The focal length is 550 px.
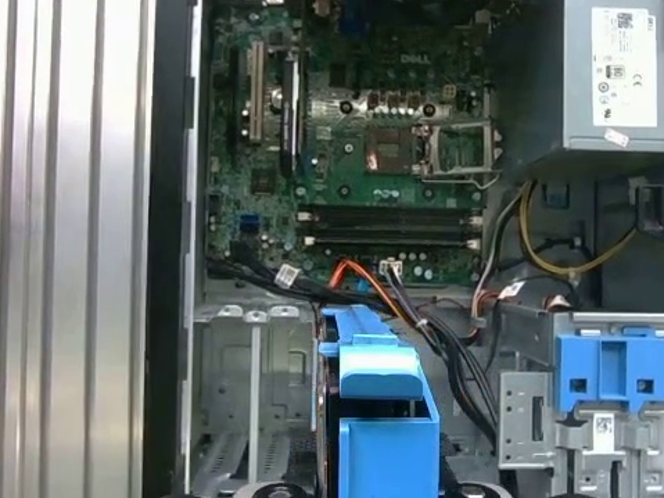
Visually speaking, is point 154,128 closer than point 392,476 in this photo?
No

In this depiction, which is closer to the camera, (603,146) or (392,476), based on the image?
(392,476)

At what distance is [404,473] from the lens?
0.109 m

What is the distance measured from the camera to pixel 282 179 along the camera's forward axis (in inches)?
19.13

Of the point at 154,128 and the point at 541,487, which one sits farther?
the point at 541,487

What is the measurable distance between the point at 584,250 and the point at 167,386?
14.92 inches

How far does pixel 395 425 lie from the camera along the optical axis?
0.109 m

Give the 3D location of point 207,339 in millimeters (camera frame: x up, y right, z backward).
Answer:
(-81, -112, -494)

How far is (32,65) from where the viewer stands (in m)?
0.499

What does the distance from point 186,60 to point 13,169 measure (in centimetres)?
26.6

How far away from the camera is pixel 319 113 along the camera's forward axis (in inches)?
19.24

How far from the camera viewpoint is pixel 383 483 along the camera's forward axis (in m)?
0.109

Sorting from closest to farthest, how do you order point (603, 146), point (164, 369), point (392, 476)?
point (392, 476) → point (164, 369) → point (603, 146)

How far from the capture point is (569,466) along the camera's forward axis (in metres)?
0.345

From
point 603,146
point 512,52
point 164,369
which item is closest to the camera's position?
point 164,369

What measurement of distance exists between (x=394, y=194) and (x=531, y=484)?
0.816 ft

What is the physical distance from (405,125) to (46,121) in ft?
1.071

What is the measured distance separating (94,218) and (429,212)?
0.302 metres

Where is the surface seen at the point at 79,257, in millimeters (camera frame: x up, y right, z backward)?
(-8, -229, -496)

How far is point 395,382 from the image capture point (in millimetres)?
110

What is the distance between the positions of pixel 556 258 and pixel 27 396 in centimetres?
49.5

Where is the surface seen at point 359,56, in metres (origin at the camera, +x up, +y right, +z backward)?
(0.172, 0.025, -0.490)

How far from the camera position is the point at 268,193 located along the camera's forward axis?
1.585 ft
